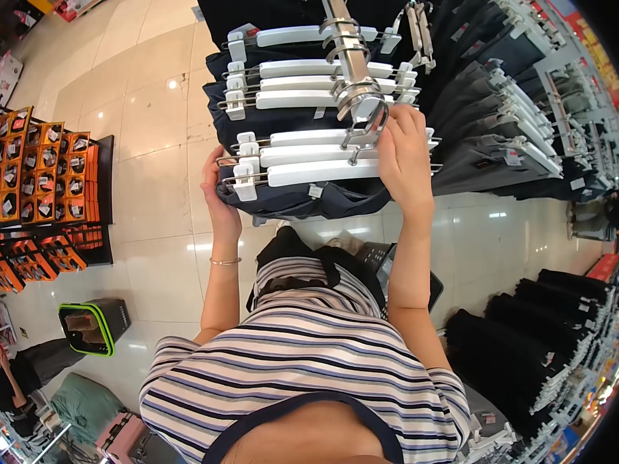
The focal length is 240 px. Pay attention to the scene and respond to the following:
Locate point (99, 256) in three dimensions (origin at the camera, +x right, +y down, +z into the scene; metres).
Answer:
(-1.592, 0.193, 1.281)

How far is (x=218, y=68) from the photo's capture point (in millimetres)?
290

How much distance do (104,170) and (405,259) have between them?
6.984 ft

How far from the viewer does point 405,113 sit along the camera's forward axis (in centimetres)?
24.8

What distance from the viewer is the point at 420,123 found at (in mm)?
247

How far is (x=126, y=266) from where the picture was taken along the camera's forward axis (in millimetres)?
1372

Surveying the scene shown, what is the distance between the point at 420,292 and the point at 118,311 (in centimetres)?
190.2

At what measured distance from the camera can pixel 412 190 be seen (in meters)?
0.258

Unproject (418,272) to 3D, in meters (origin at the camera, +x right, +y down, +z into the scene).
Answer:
(0.161, 0.059, 0.320)

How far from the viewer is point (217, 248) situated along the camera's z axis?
343 millimetres

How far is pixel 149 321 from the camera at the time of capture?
1.413 meters

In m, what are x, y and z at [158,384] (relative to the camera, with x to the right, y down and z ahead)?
(-0.138, 0.145, 0.157)

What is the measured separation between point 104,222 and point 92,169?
45.0cm

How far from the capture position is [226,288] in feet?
1.223

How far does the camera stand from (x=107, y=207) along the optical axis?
1.357 m

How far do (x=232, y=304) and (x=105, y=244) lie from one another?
1.696 m
